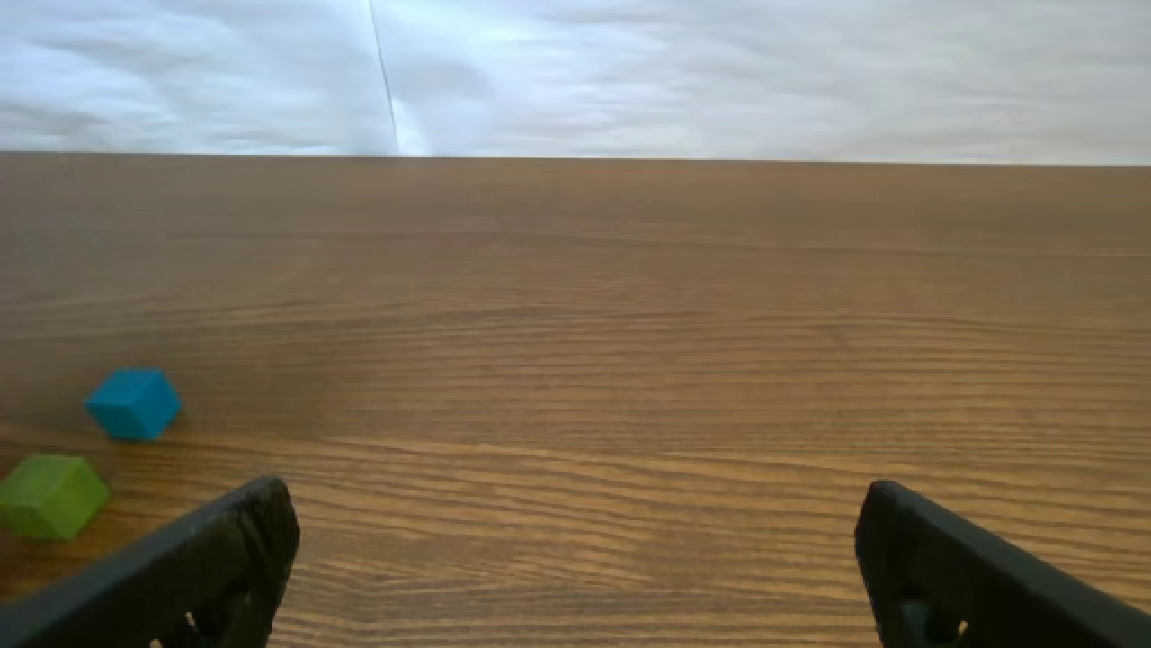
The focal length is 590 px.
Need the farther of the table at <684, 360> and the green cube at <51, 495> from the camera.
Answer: The table.
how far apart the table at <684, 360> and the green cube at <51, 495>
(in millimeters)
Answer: The distance is about 314 millimeters.
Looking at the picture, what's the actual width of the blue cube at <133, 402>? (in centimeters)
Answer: Probably around 4.1 centimeters.
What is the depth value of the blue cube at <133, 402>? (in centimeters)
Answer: I'd estimate 30.0 centimeters.
